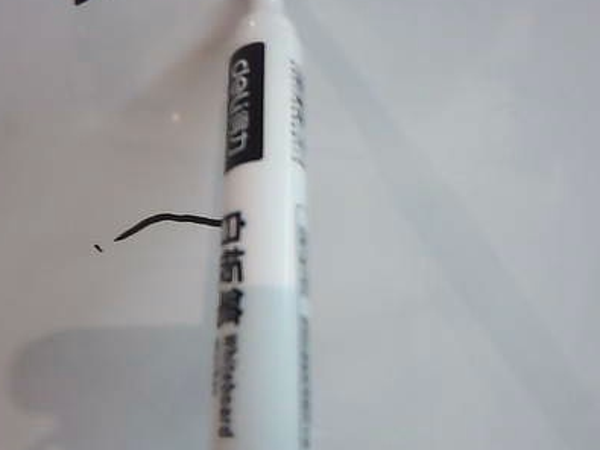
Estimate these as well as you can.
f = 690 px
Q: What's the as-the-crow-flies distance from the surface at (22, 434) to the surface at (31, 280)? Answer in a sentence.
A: The segment joining the surface at (22, 434) and the surface at (31, 280) has a length of 2.7 inches.
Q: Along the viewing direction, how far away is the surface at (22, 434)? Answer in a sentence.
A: The estimated depth of the surface at (22, 434) from the camera is 9.7 inches.
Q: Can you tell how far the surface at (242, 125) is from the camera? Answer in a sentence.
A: Along the camera's viewing axis, the surface at (242, 125) is 5.0 inches out.
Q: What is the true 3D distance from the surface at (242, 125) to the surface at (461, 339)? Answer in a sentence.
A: From the surface at (242, 125) to the surface at (461, 339) it is 4.2 inches.
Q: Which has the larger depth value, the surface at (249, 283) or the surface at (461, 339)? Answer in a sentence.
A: Depth comparison of the surface at (249, 283) and the surface at (461, 339): the farther is the surface at (461, 339).
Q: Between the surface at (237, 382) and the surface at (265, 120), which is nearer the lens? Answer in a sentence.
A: Checking the surface at (265, 120) against the surface at (237, 382), the one with less depth is the surface at (237, 382).
